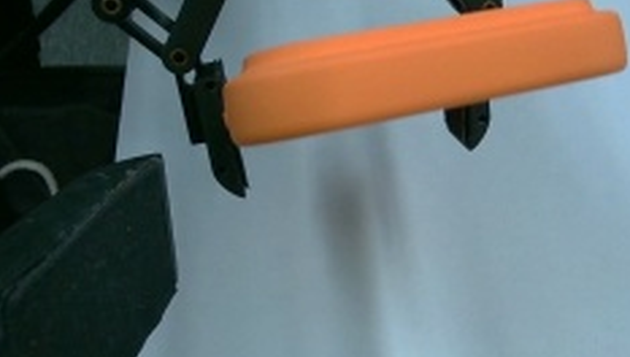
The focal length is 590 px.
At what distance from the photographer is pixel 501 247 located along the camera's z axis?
255 mm

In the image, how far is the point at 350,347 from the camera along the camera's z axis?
23.3 cm

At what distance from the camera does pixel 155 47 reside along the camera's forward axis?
176 millimetres

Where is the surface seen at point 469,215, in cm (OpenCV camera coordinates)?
(7.1, 1.7, 26.3)

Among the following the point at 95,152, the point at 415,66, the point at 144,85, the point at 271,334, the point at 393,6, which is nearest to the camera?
the point at 415,66

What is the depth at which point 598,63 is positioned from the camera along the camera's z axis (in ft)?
0.327

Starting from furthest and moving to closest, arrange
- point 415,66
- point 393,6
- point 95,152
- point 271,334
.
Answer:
point 95,152 → point 393,6 → point 271,334 → point 415,66

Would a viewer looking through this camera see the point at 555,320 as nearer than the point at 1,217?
Yes

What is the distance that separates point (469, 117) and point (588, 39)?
94mm

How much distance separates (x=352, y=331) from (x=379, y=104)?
0.520 ft

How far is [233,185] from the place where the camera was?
0.193 meters

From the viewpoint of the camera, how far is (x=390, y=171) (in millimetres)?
273

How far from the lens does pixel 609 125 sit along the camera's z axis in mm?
290

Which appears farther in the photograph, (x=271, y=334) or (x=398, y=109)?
(x=271, y=334)

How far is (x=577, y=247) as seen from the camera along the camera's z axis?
0.255m

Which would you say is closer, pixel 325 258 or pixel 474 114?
pixel 474 114

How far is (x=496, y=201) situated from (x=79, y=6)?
1075mm

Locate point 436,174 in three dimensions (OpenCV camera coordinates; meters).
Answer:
(0.058, -0.002, 0.272)

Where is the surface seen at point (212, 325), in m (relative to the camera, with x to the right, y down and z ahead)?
(-0.038, 0.056, 0.236)

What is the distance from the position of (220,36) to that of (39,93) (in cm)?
21.9

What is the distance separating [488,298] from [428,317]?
1.07 inches

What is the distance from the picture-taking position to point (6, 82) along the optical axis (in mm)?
469

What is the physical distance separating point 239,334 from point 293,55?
6.34 inches
